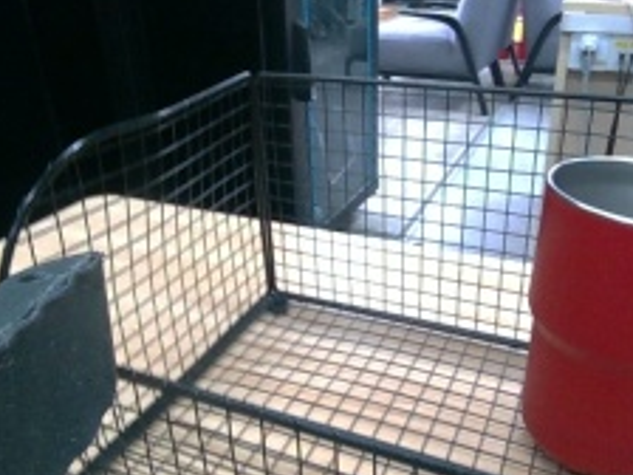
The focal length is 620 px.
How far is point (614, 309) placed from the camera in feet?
0.760

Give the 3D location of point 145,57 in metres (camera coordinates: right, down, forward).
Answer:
(-0.410, -0.434, 1.507)

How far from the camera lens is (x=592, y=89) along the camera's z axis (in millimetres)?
1418

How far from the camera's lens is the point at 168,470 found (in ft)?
1.008

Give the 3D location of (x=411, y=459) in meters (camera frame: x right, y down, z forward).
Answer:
(0.028, 0.064, 0.175)

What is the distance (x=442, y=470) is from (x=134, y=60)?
1.473 metres

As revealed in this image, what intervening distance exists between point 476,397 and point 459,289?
11.6 cm

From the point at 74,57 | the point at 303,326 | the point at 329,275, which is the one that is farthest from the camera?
the point at 74,57

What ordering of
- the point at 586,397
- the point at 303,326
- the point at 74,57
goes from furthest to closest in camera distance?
the point at 74,57 → the point at 303,326 → the point at 586,397

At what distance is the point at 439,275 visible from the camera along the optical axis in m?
0.464

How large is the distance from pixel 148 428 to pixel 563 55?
1394 millimetres

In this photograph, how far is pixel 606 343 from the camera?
0.784 ft

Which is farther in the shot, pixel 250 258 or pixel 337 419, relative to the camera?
pixel 250 258

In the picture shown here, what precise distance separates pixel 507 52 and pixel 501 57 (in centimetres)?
4.6

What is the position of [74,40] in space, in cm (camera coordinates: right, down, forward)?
(-54.4, -44.5, 141.9)

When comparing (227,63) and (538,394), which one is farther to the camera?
(227,63)

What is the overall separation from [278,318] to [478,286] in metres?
0.148

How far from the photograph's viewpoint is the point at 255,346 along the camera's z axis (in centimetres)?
40.1

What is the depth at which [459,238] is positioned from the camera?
1.869 m

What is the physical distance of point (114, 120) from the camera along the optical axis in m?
1.551

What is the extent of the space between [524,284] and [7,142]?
1.208 m

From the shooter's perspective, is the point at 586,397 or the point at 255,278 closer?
the point at 586,397

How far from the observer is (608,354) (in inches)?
9.49
